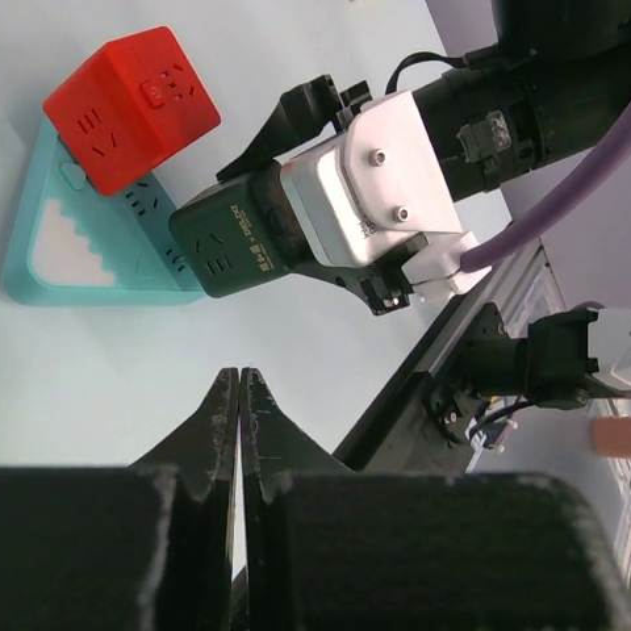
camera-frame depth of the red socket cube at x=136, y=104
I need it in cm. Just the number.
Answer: 24.6
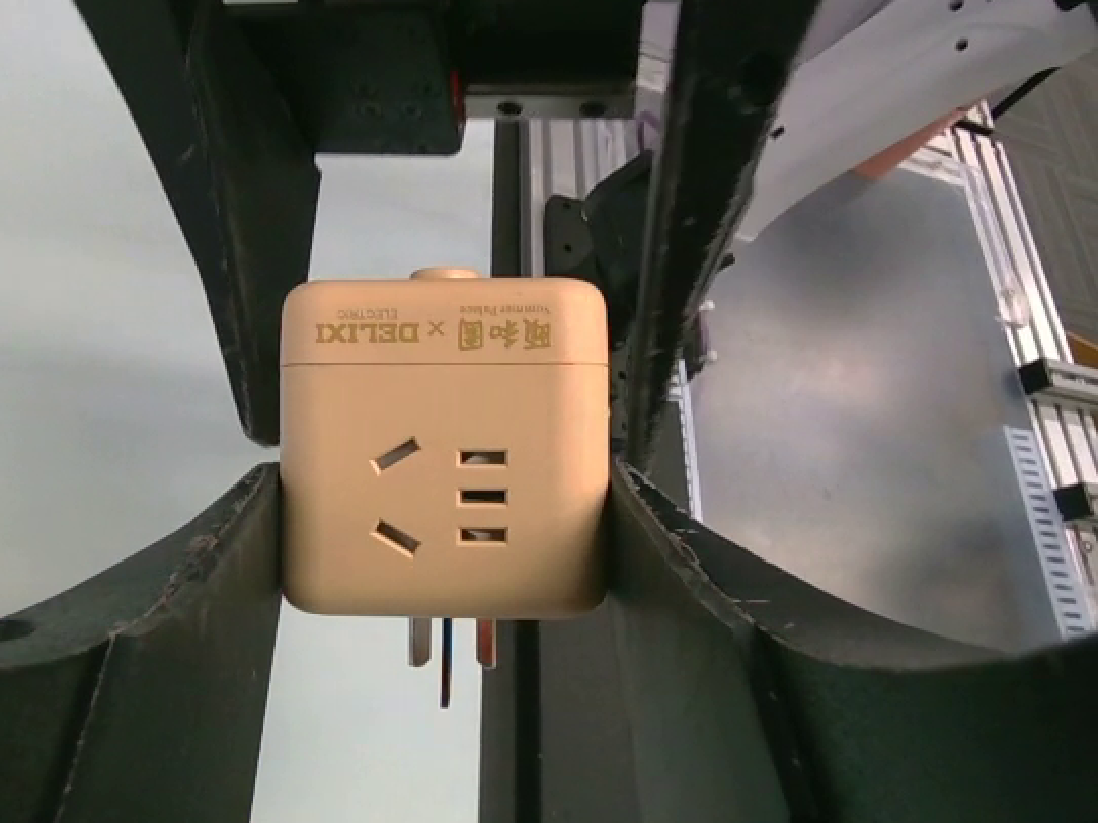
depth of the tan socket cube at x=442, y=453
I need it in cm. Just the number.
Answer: 13.4
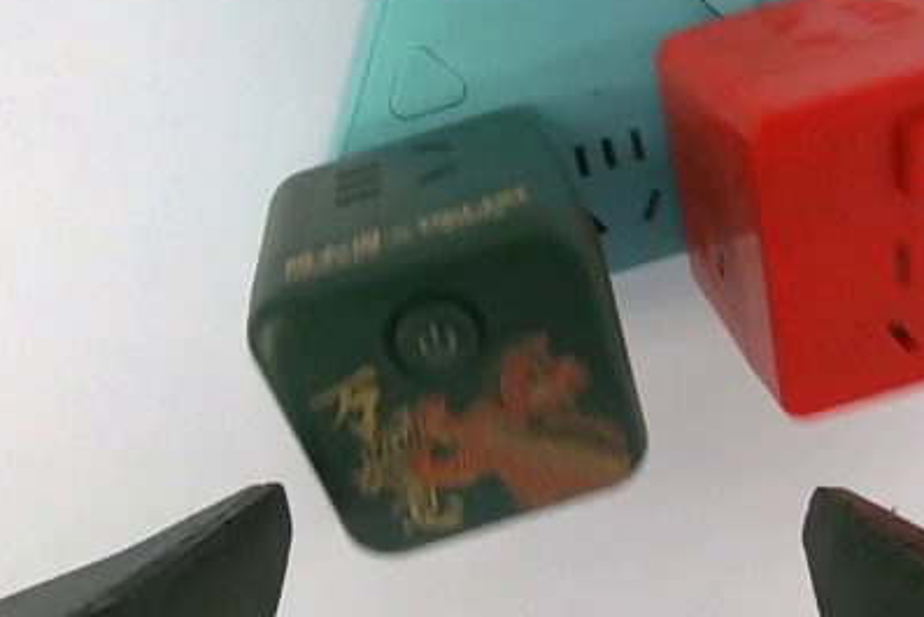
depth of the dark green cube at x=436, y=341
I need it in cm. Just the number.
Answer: 15.2
